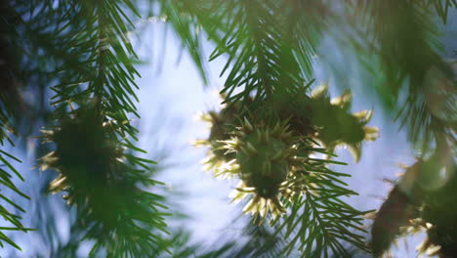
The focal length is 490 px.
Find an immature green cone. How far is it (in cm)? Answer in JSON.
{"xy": [261, 164], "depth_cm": 24.2}
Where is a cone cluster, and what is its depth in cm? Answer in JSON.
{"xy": [280, 146], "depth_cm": 24.6}
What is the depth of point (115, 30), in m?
0.267
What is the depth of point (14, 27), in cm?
24.9
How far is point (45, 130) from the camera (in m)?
0.251
